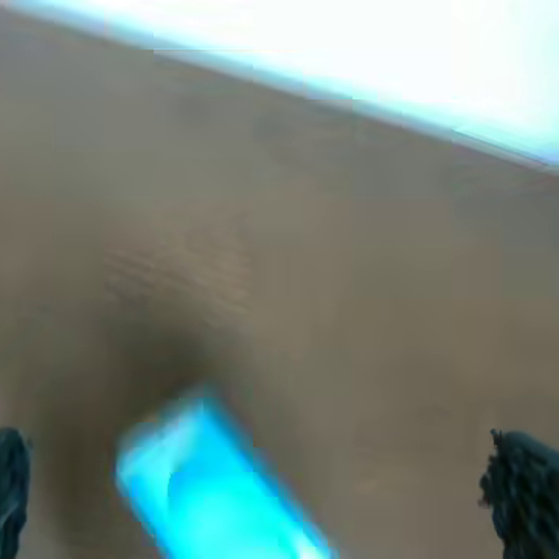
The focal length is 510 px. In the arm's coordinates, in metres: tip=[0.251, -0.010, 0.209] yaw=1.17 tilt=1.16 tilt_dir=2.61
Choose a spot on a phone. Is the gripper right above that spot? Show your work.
Phone: pixel (221, 489)
Spot straight below the gripper: below the picture
Offset right in the picture ~ 0.042 m
Offset up in the picture ~ 0.057 m
Picture right, in the arm's axes = (cos(yaw), sin(yaw)) = (cos(1.17), sin(1.17)) = (0.390, 0.921)
Picture up, in the arm's axes = (-sin(yaw), cos(yaw)) = (-0.921, 0.390)
Move = offset right * picture right + offset up * picture up = 0.042 * (0.390, 0.921) + 0.057 * (-0.921, 0.390) = (-0.036, 0.061) m
New position = tip + move = (0.251, -0.010) + (-0.036, 0.061) = (0.215, 0.051) m
Distance to move = sqrt((-0.036)**2 + 0.061**2) = 0.071 m
Lined up (within 0.02 m)? 0.071 >= 0.02, so no
